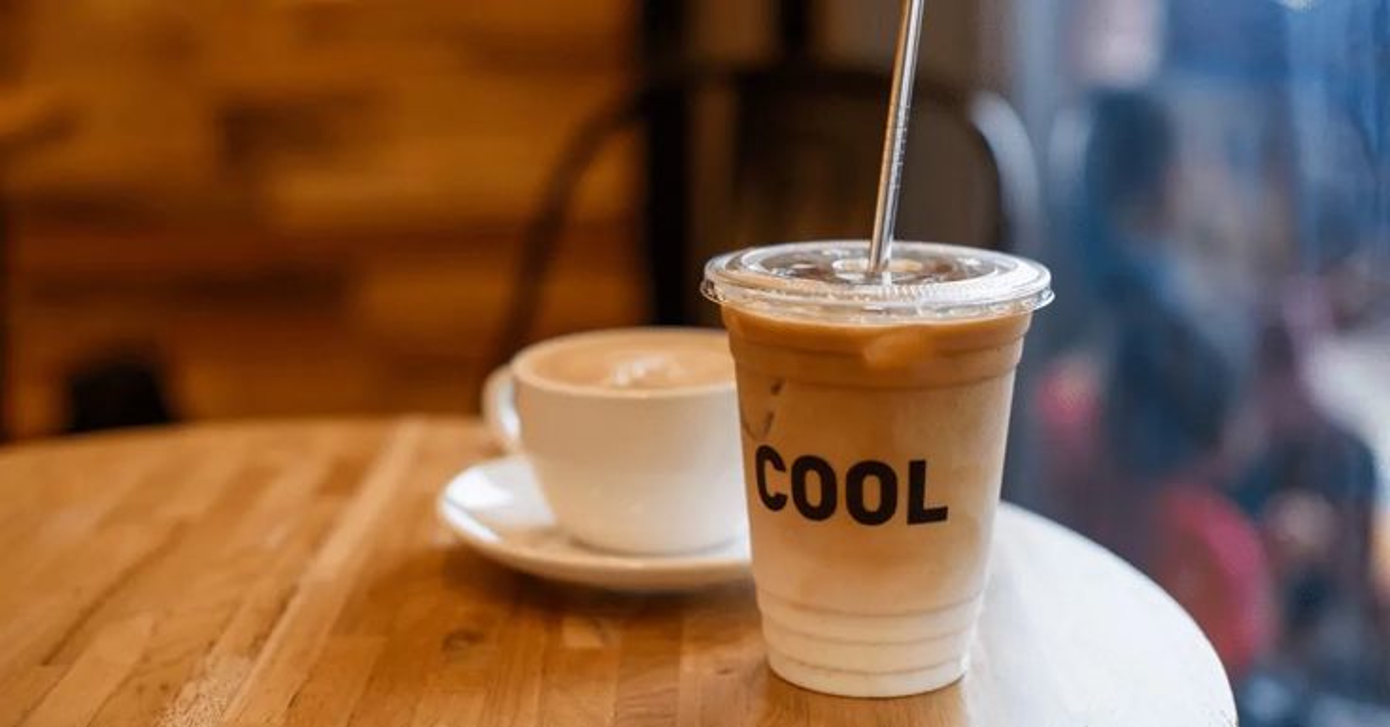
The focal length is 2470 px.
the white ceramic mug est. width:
100 mm
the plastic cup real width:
80 mm
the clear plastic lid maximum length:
107 mm
